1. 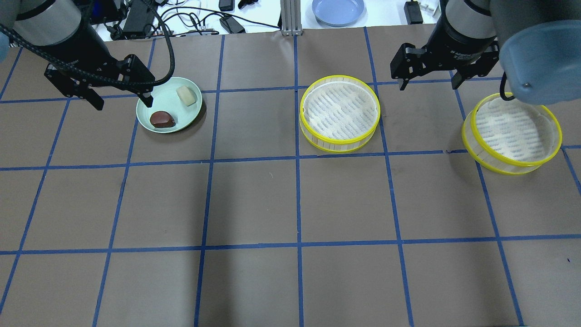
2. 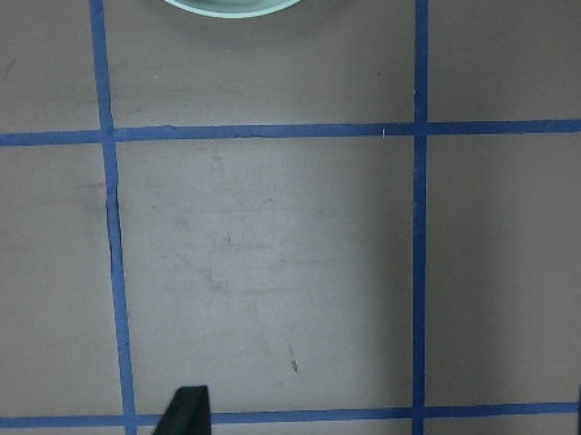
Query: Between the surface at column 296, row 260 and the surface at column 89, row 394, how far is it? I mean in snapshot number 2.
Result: 21 centimetres
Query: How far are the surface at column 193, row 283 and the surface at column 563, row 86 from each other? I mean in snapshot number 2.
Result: 33 centimetres
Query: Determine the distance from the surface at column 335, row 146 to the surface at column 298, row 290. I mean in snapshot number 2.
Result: 12 centimetres
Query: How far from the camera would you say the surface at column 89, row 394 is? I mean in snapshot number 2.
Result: 53 centimetres
